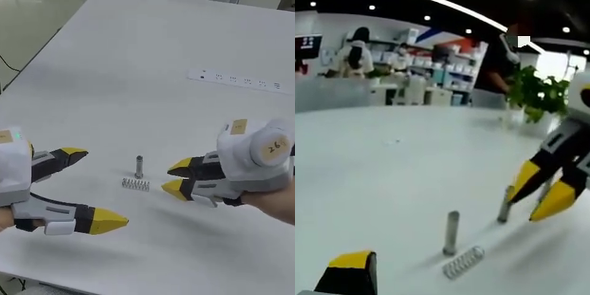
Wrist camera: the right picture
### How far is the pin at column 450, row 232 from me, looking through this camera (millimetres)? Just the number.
193

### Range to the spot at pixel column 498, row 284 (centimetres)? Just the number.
16.4

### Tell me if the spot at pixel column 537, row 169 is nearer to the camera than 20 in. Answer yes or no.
Yes

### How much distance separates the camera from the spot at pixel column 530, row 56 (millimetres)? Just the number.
4794

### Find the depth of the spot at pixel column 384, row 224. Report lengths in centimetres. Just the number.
24.5

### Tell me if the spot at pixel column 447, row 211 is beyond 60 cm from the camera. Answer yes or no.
No

